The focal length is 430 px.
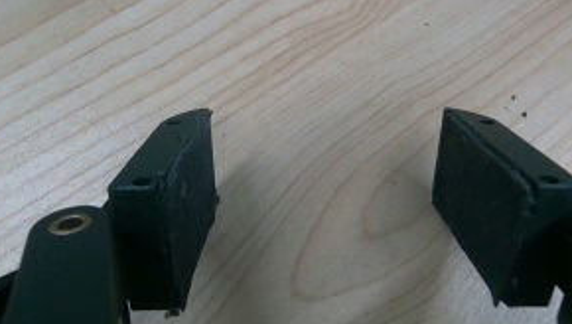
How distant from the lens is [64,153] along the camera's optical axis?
0.114m

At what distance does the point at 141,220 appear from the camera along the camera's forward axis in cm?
6.9

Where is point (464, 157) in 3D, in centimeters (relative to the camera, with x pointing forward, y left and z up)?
(8.4, -3.6, 0.1)

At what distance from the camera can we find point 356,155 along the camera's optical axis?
0.113m

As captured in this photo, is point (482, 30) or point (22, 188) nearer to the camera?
point (22, 188)

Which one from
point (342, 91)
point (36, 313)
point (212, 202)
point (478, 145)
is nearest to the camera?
point (36, 313)

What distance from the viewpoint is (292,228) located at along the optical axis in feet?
0.345

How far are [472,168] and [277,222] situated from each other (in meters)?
0.047

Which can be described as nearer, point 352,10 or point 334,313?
point 334,313

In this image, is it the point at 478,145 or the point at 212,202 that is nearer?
the point at 478,145

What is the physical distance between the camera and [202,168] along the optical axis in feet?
0.293

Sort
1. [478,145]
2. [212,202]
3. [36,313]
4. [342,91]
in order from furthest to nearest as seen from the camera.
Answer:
[342,91]
[212,202]
[478,145]
[36,313]

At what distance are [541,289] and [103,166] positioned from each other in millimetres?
102

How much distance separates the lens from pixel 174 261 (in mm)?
73

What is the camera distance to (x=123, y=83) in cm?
12.4

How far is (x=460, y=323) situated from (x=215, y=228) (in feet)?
0.198

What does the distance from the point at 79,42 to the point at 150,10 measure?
0.023 m

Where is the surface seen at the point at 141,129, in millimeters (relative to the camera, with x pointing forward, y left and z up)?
(117, 39, 9)

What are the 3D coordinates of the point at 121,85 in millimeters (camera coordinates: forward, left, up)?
(123, 47, 22)

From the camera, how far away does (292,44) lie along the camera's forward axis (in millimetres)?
129

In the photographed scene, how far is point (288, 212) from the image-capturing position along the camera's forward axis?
0.107 m

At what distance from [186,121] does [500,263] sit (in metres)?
0.065
